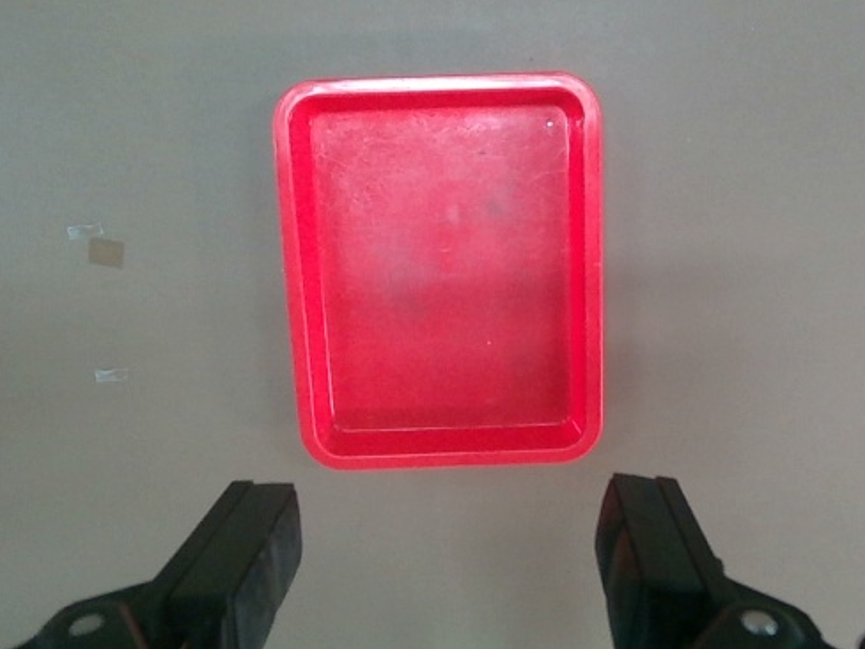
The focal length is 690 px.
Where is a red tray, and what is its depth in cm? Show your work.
Position in the image: (442, 197)
Endpoints: (435, 78), (448, 463)
Size in the image = √((448 - 435)² + (463 - 78)²) = 385 px
Actual size ≈ 32.8 cm
Depth = focal length · actual size / size in the image = 690 · 32.8 / 385 = 58.8 cm
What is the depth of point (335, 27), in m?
0.564
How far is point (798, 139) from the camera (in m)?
0.584
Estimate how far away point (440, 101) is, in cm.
56.8
